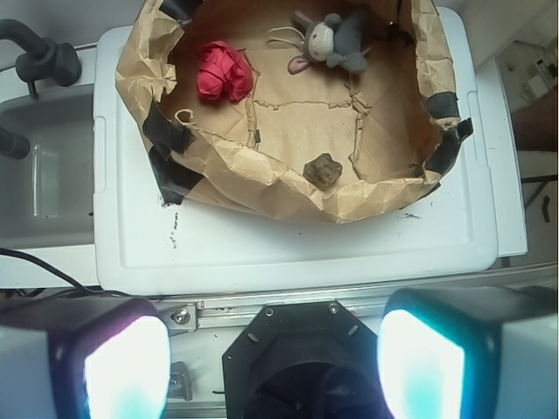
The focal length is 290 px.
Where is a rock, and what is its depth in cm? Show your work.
Position in the image: (321, 169)
Endpoints: (312, 160), (335, 182)
Apparent size = √((335 - 312)² + (182 - 160)²) = 32 px
Actual size ≈ 3.0 cm
Distance from the camera = focal length × actual size / apparent size = 290 × 3.0 / 32 = 27.2 cm
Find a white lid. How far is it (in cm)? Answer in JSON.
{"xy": [288, 249], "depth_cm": 28.6}
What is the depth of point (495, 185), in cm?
28.4
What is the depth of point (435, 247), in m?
0.281
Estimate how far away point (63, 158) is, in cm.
30.4
